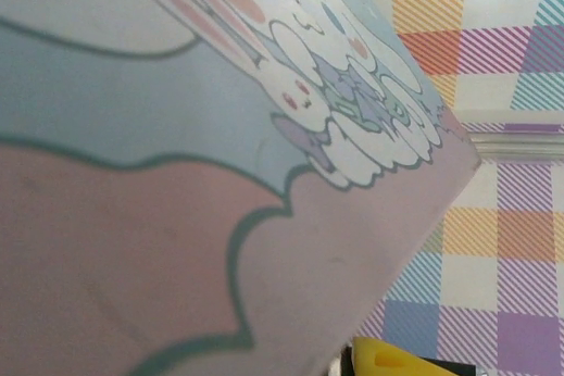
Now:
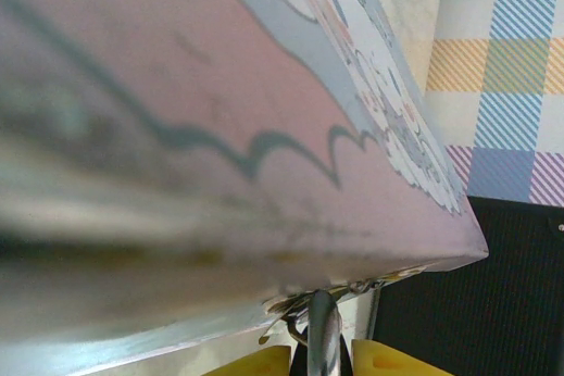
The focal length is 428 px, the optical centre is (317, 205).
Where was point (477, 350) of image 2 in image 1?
out of view
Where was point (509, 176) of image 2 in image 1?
[418, 328]
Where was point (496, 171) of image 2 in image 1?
[407, 322]
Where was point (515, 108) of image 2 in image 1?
[420, 264]
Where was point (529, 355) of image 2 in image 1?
out of view
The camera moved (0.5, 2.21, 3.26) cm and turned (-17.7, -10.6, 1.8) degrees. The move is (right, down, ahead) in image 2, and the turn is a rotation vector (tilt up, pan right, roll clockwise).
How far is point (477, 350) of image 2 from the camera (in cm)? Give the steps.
In image 1: out of view, so can't triangulate
Depth by eye ≈ 45.5 cm
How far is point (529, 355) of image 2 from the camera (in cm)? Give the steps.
In image 1: out of view, so can't triangulate
Depth by eye ≈ 43.3 cm
